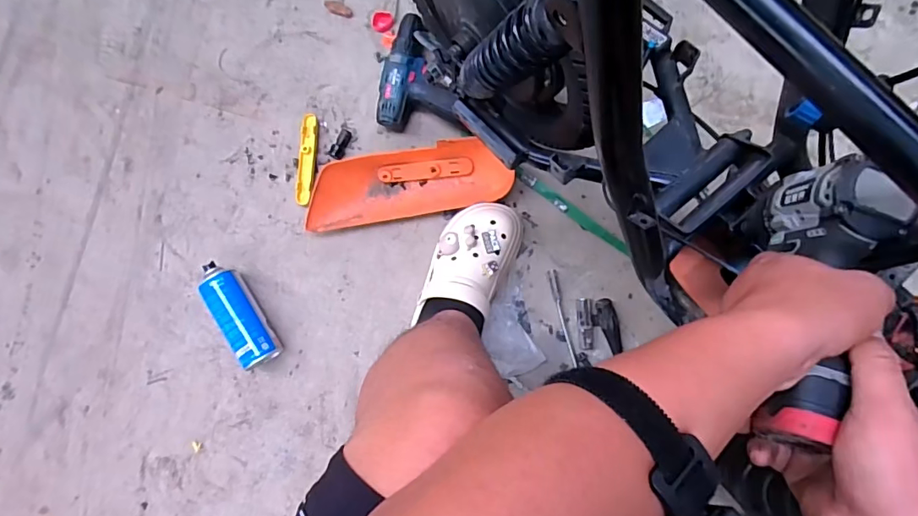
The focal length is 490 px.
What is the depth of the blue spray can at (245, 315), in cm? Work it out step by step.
Endpoints: (208, 262), (266, 361)
Physical size ≈ 18.1 cm
Size in the image = √((266 − 208)² + (361 − 262)²) = 115 px
Distance = focal length × physical size / size in the image = 490 × 18.1 / 115 = 77.1 cm
